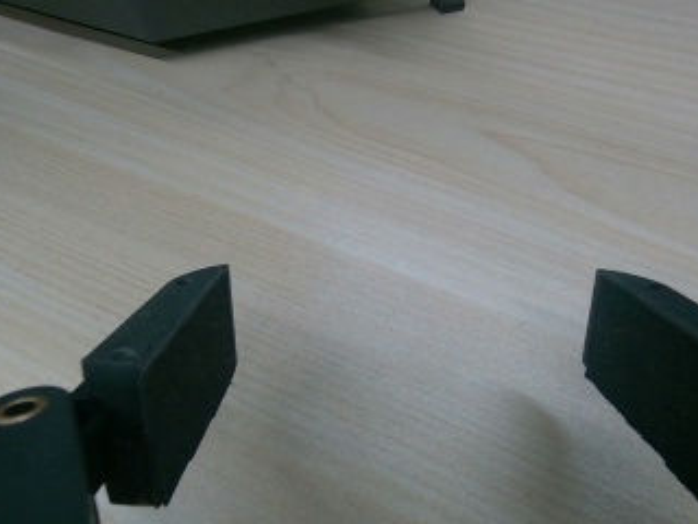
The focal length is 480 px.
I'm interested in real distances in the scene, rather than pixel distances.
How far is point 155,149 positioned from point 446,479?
18.2 cm

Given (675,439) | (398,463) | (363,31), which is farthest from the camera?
(363,31)

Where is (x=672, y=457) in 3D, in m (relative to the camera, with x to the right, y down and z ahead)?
(0.055, 0.033, 0.078)

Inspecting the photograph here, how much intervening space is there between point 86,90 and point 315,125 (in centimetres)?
12.6

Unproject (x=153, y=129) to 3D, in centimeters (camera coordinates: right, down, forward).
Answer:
(-9.2, -6.2, 22.7)

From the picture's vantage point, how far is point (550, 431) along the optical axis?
0.134 meters

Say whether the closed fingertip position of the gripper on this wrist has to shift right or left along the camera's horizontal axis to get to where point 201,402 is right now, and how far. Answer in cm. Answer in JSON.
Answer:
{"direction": "left", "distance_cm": 3.9}

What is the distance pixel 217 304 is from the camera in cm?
9.0

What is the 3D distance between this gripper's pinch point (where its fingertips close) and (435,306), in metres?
0.052

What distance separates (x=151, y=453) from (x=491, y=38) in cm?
28.9

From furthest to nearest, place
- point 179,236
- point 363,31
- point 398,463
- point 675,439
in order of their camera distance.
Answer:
point 363,31, point 179,236, point 398,463, point 675,439

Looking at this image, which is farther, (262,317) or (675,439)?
(262,317)

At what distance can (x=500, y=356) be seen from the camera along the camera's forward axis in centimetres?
14.8

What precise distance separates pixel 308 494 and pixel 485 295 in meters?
0.085

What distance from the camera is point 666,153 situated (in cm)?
20.6

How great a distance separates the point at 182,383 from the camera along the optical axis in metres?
0.077

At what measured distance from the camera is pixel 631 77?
0.807ft

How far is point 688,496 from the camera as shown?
0.402 feet

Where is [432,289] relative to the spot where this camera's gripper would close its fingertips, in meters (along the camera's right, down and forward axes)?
(0.017, 0.003, 0.053)

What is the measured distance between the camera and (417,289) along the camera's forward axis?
16.5 cm

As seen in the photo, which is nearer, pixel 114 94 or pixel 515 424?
pixel 515 424

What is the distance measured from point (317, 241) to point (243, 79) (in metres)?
0.124

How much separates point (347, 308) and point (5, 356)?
0.112m

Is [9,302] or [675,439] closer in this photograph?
[675,439]

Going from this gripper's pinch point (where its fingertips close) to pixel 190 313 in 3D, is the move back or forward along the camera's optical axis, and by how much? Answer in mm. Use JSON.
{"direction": "back", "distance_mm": 32}

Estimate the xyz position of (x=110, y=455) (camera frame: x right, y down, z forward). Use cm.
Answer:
(-3.4, 2.8, 6.9)

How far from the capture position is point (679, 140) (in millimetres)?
212
